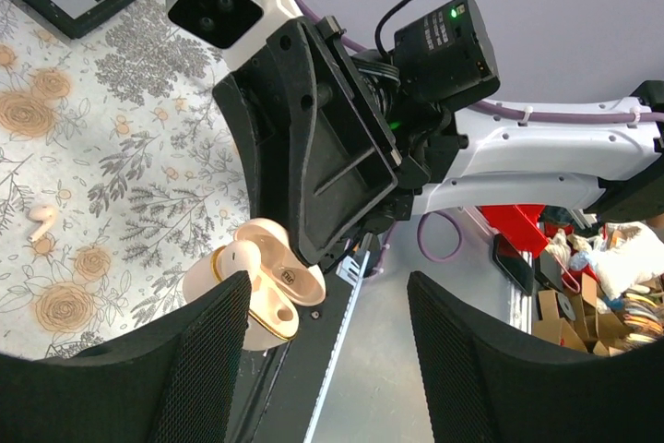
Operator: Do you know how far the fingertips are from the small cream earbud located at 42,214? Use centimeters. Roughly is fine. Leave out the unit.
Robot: 30
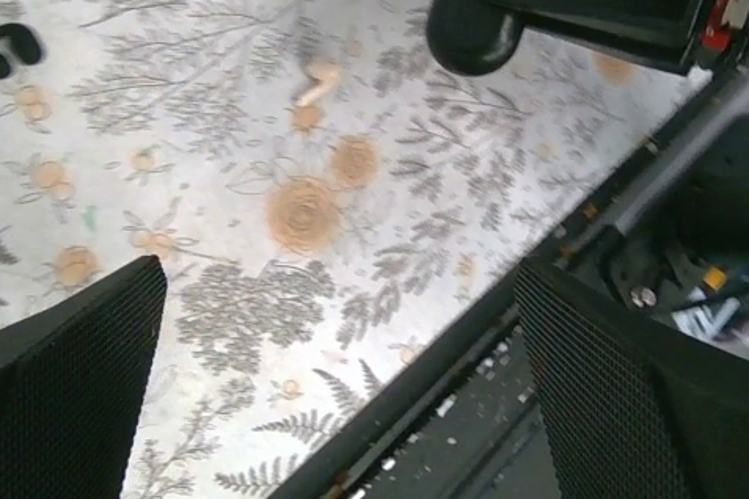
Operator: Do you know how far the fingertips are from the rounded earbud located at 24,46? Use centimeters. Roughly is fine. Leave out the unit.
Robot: 22
